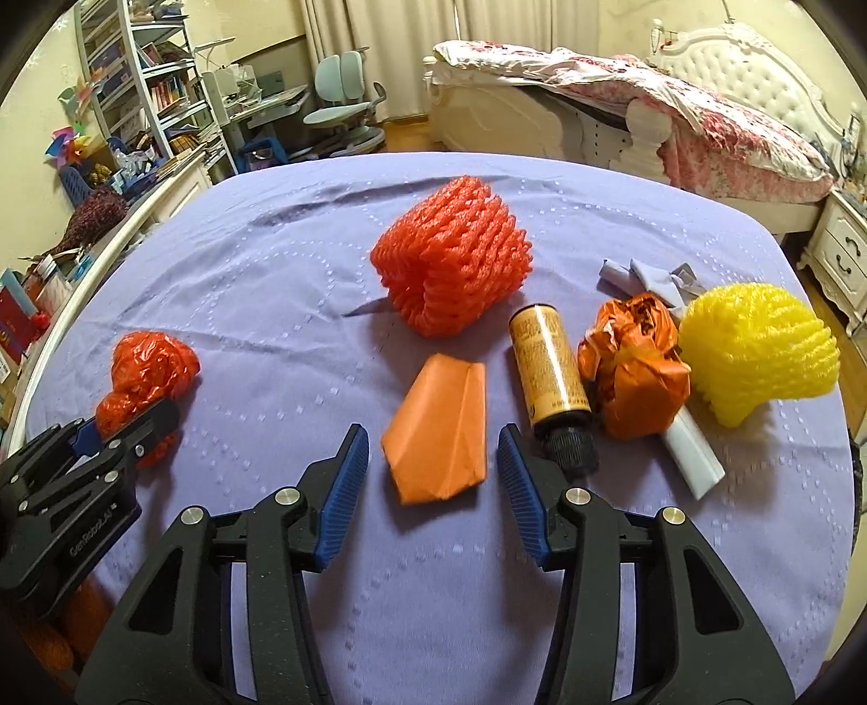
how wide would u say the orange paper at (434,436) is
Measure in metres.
Around 0.035 metres across.
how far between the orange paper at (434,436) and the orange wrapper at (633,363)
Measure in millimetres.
Just about 70 millimetres.
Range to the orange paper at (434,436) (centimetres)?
11.2 centimetres.
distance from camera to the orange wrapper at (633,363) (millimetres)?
The orange wrapper at (633,363) sits about 93 millimetres away.
